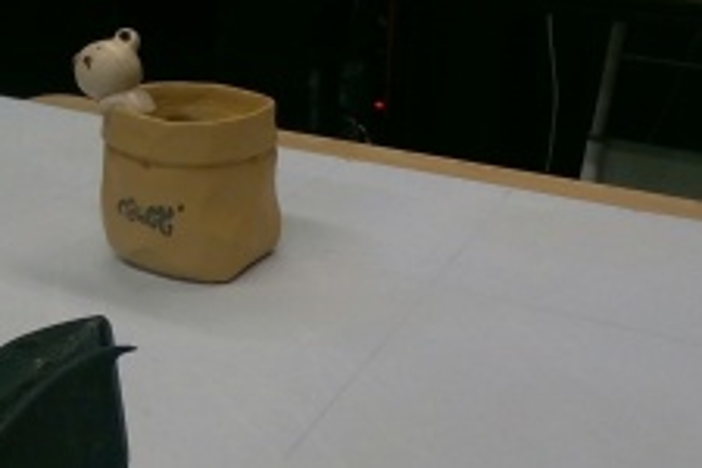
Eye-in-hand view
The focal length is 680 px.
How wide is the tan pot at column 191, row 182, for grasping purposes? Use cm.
around 8 centimetres
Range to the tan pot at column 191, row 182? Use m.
around 0.29 metres
